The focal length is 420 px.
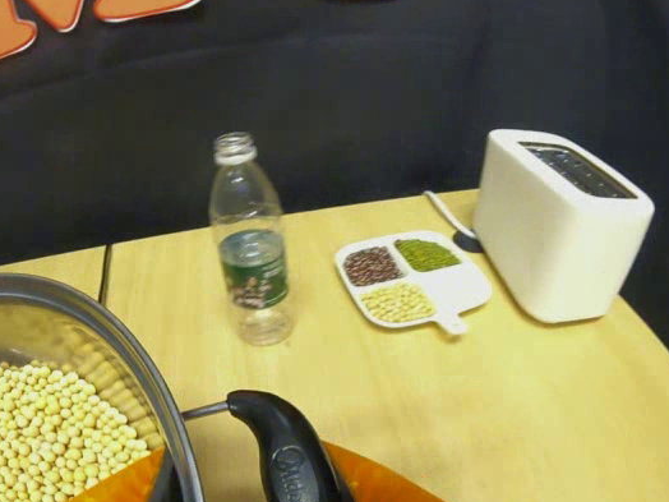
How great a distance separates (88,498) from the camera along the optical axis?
0.083 m

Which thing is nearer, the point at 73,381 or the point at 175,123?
the point at 73,381

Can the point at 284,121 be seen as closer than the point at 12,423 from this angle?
No

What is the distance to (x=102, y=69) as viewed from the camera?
1.406 feet

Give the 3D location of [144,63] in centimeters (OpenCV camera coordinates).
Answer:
(-23.1, -28.7, 44.3)

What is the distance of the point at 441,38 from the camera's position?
0.520 meters

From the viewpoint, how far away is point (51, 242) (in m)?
0.525

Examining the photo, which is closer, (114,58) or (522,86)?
(114,58)

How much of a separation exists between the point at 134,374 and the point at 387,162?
1.751 feet

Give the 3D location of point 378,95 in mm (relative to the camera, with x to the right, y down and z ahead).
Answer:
(71, -245, 538)

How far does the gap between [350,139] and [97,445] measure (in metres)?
0.524

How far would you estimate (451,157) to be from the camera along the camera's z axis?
624 millimetres

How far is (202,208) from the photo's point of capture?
575mm

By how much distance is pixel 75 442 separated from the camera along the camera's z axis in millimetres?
148

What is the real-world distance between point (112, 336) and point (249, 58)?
0.472 m

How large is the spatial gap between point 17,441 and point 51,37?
0.537m

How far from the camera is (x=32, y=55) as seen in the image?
0.374 m

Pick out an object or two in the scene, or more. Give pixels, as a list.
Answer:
- bench [543, 428]
